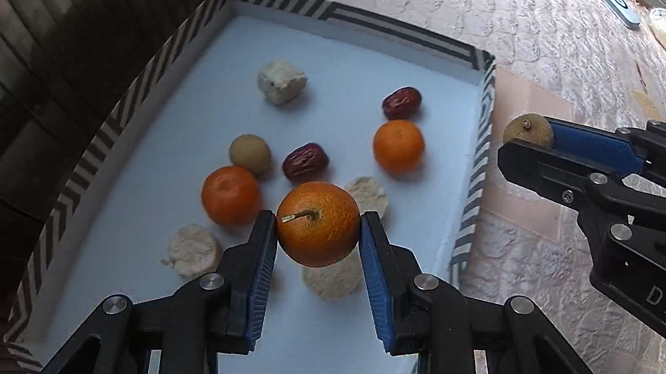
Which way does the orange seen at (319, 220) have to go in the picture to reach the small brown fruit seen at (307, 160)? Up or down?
Up
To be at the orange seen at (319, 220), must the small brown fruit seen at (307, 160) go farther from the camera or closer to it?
Closer
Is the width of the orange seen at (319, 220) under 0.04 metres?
Yes
